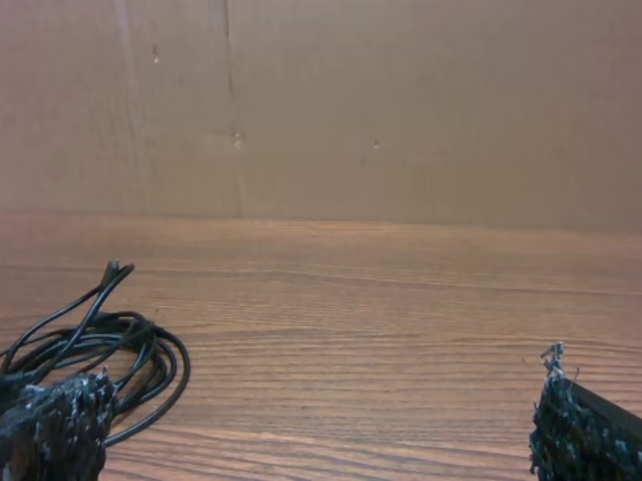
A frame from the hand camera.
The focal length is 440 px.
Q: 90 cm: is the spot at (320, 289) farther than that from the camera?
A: no
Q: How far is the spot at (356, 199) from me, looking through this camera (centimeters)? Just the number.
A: 61.9
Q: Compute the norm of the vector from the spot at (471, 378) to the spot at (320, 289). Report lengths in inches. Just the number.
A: 7.2
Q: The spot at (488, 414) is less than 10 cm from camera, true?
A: no
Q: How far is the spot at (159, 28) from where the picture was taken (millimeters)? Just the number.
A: 547
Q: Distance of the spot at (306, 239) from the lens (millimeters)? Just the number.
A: 582
